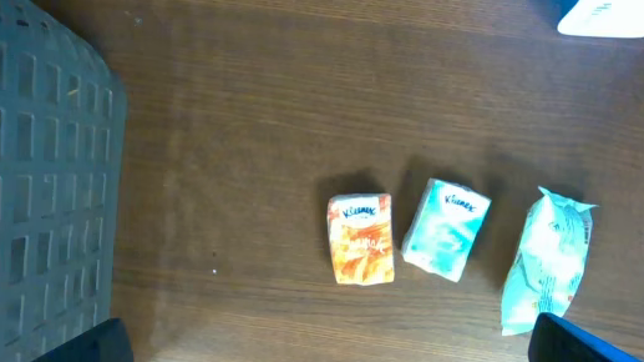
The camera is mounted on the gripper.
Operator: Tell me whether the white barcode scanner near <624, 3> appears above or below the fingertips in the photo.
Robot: above
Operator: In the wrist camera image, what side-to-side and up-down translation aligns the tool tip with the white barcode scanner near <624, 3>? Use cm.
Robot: 22.1 cm right, 7.0 cm up
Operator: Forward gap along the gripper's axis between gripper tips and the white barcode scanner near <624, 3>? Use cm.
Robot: 26.6 cm
